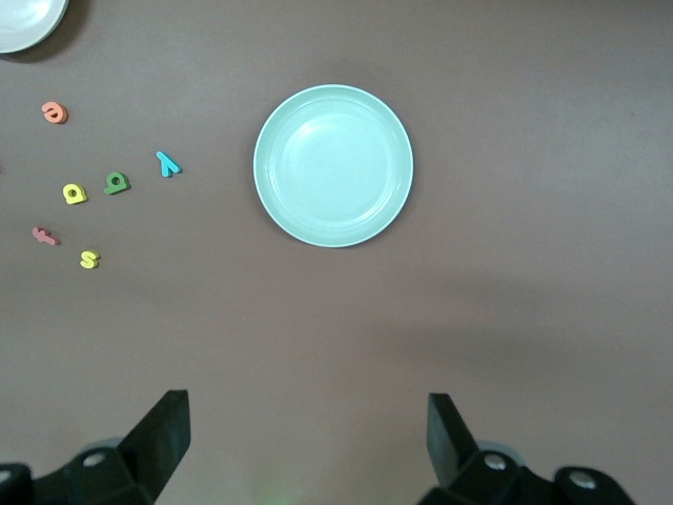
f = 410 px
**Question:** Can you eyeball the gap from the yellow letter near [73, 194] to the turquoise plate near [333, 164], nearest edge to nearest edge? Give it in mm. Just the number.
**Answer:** 235

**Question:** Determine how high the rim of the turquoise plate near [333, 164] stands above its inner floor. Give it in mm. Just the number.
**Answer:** 16

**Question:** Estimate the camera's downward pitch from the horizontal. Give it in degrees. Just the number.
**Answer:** 77

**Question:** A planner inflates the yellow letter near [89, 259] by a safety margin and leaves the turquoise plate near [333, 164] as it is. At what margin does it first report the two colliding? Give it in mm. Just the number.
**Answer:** 247

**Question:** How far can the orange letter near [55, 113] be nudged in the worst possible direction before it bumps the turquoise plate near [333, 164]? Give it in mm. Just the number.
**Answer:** 251

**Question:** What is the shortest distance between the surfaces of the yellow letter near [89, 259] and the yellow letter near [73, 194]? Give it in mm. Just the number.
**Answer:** 65

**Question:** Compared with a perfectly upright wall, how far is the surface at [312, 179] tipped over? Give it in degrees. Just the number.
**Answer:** 88

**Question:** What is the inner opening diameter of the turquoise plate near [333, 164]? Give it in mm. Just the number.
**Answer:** 188

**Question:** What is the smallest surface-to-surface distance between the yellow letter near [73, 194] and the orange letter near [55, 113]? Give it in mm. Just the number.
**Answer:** 78

